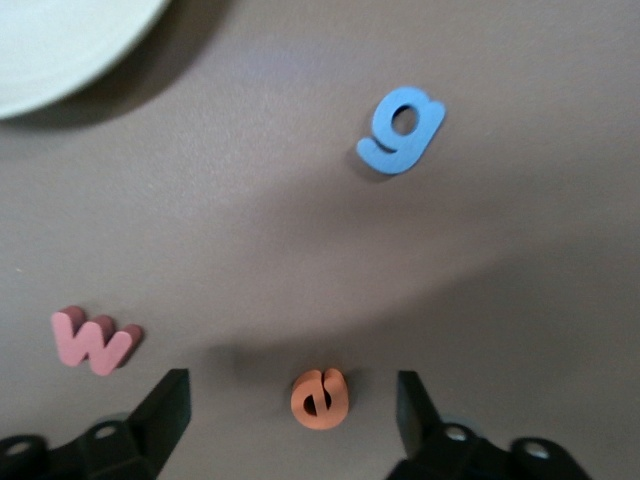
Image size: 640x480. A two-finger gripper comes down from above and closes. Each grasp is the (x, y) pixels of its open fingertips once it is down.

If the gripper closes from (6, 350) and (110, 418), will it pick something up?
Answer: No

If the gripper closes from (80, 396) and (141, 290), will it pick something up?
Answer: Yes

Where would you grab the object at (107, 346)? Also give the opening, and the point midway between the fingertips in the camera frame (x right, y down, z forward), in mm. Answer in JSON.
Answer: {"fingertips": [[87, 384], [107, 295]], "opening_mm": 46, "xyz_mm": [-102, 45, 173]}

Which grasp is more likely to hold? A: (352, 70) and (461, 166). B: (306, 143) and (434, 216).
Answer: A

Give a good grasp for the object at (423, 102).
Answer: [[345, 104], [447, 161]]

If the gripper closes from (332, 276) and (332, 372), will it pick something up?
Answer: No

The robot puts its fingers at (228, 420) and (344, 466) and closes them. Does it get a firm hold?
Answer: No

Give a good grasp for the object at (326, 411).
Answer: [[268, 389], [372, 399]]

